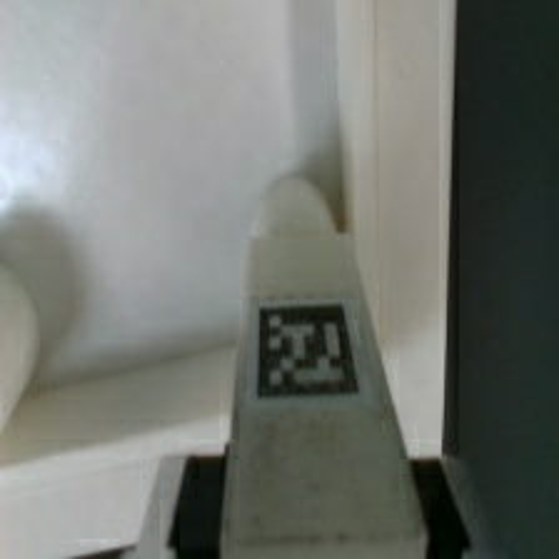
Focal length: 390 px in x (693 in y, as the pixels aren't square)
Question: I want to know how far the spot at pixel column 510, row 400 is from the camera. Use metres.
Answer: About 0.165 m.

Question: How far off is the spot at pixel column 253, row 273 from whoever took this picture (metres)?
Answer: Maybe 0.094 m.

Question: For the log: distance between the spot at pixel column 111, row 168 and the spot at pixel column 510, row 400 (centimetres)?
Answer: ~16.4 cm

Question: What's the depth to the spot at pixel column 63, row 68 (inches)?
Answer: I'd say 5.0 in.

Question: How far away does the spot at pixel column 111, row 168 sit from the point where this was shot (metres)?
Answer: 0.136 m or so.

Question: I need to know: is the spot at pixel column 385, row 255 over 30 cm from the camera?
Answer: No

